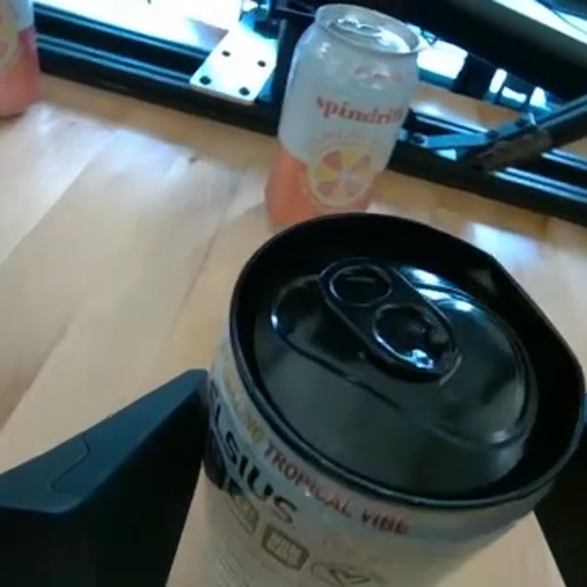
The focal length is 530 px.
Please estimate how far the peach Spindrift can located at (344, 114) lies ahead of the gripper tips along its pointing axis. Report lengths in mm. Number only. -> 181
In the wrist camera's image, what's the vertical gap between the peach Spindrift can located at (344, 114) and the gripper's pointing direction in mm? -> 52 up
